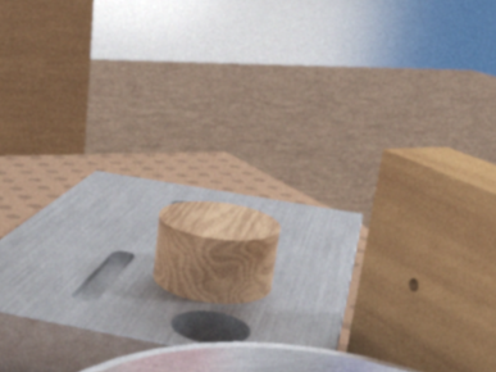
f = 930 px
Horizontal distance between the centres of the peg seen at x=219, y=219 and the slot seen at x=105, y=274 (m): 0.044 m
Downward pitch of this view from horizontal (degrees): 15°
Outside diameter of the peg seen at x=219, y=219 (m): 0.048 m
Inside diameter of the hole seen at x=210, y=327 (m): 0.029 m
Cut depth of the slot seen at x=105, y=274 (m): 0.003 m
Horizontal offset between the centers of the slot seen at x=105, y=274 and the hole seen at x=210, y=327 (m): 0.059 m
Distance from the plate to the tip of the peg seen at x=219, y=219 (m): 0.026 m
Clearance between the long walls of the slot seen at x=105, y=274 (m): 0.010 m
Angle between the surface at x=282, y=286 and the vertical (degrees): 90°
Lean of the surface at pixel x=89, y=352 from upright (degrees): 0°
